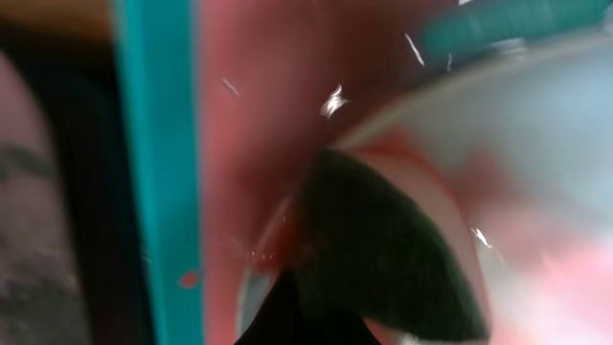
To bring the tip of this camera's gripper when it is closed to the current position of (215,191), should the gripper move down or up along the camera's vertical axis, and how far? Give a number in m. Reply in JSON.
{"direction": "up", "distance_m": 0.028}

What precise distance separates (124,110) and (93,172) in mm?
31

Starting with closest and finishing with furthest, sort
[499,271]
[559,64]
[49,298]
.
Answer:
[559,64] → [499,271] → [49,298]

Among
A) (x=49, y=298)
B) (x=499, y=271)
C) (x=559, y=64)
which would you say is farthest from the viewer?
(x=49, y=298)

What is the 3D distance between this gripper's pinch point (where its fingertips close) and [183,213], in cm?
4.9

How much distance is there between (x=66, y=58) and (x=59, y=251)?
8.6 cm

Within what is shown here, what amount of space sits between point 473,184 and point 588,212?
29mm

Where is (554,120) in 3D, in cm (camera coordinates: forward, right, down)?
(7.5, 6.0, -1.3)

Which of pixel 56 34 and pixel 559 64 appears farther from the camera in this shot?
pixel 56 34

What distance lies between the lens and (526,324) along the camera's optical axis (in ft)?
0.318

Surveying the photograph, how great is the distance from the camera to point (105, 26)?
0.097 metres

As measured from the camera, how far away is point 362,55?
0.265 ft

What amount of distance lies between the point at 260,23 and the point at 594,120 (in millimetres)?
87

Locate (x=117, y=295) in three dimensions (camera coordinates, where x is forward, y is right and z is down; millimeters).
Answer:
(136, -84, 54)

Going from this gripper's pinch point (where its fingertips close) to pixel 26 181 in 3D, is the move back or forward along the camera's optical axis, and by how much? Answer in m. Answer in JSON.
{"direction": "forward", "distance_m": 0.031}

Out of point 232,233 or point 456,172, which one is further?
point 232,233

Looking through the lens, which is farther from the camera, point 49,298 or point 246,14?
point 49,298

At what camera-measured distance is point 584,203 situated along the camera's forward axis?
0.080m

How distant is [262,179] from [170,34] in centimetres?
5.0

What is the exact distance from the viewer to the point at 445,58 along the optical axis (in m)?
0.076

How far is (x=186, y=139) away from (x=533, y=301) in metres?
0.118

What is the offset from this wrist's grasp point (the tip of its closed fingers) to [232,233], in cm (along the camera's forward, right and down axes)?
(1.3, -2.5, -1.3)

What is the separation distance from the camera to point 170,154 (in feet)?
0.335

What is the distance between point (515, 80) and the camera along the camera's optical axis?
0.074 metres

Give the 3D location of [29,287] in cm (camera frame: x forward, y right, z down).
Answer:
(15.2, -13.7, 5.6)

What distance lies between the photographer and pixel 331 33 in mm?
81

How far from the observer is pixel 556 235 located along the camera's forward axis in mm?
85
